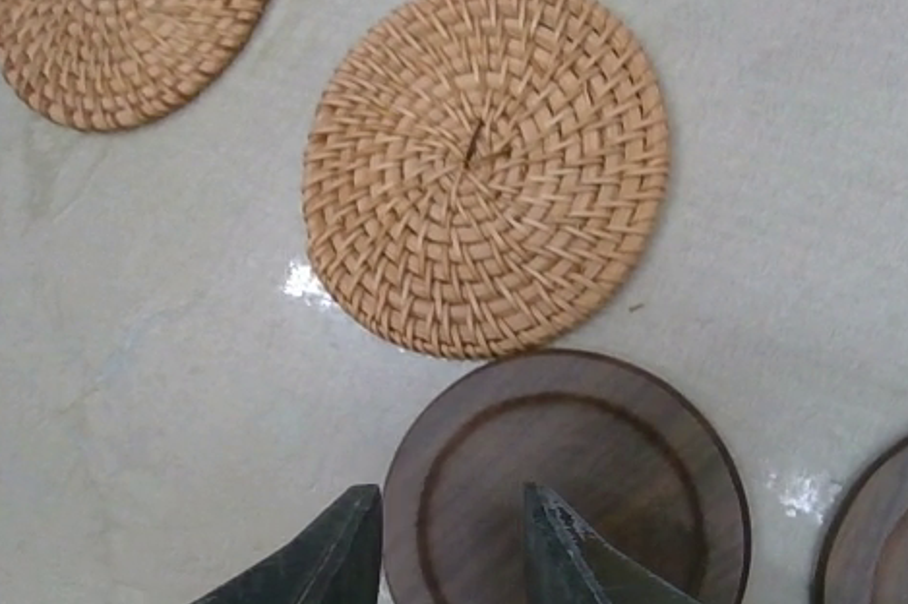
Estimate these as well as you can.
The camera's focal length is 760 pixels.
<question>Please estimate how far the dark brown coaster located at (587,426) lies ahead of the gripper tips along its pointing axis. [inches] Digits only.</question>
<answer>1.3</answer>
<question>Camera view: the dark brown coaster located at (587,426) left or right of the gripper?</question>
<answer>right</answer>
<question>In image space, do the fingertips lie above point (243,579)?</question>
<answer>yes</answer>
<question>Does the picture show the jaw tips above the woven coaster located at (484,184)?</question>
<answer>no</answer>
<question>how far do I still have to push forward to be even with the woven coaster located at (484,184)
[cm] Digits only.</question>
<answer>8.6</answer>
